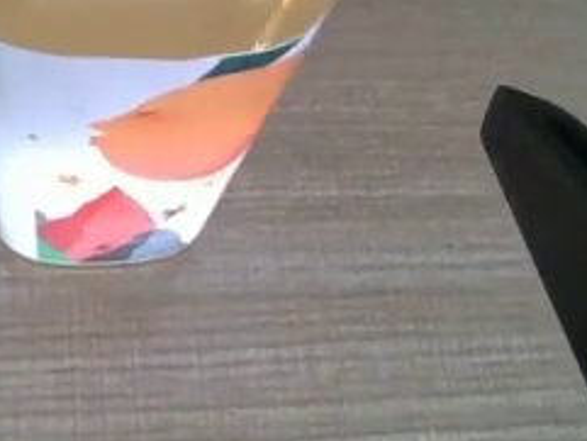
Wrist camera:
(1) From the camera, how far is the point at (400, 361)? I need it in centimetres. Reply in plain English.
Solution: The distance from the camera to the point at (400, 361) is 22.0cm.
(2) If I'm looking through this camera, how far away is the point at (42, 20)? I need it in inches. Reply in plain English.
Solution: The depth of the point at (42, 20) is 3.3in.
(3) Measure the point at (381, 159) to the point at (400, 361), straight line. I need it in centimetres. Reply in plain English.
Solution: A string stretched from the point at (381, 159) to the point at (400, 361) would measure 5.7cm.
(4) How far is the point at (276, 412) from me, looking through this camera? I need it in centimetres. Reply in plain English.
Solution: The range from the camera to the point at (276, 412) is 20.6cm.
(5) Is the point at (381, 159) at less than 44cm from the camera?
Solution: Yep
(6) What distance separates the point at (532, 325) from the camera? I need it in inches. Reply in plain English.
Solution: From the lens, the point at (532, 325) is about 9.2in away.
